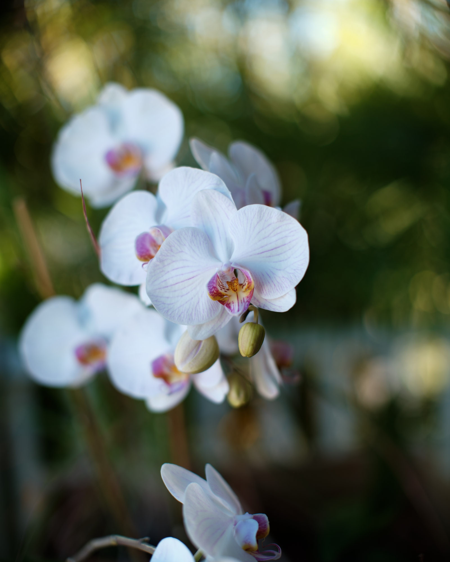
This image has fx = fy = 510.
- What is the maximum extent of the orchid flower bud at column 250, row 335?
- Roughly 0.026 m
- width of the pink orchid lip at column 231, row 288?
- Roughly 0.024 m
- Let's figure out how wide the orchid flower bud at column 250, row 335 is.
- Roughly 0.013 m
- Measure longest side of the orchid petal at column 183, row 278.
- Roughly 0.050 m
